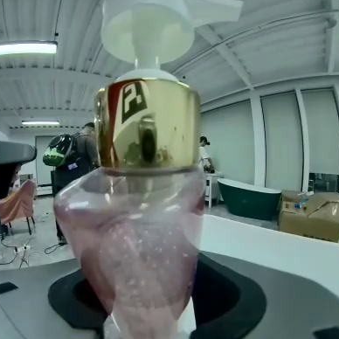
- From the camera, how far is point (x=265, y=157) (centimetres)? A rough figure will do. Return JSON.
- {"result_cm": 279}
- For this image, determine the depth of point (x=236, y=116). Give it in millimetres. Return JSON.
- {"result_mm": 3366}
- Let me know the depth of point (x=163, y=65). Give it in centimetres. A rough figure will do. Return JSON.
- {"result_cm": 242}
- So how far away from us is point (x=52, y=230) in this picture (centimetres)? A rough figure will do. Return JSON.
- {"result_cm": 158}
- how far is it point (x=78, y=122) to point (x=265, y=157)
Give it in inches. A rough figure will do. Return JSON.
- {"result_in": 252}
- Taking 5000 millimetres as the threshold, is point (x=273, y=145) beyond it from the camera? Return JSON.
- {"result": false}
